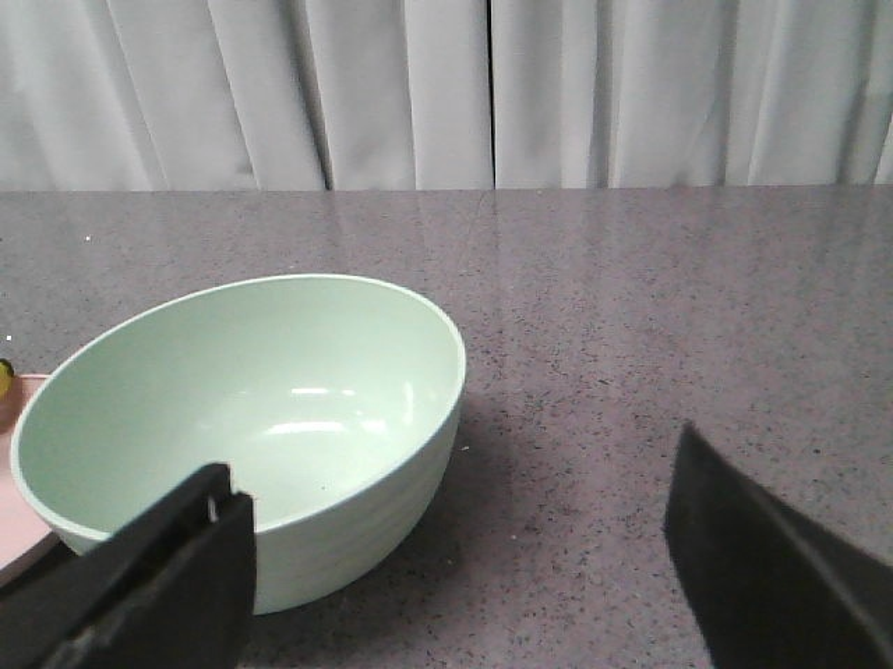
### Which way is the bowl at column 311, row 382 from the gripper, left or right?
Left, as far as I can tell.

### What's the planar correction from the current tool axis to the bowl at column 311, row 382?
Move 8.3 cm to the left and 11.0 cm down.

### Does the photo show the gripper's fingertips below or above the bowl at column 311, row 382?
In the photo, the gripper's fingertips are below the bowl at column 311, row 382.

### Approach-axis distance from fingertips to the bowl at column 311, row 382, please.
27.4 cm from the fingertips.

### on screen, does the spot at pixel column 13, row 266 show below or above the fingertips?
The spot at pixel column 13, row 266 appears above the fingertips in the image.

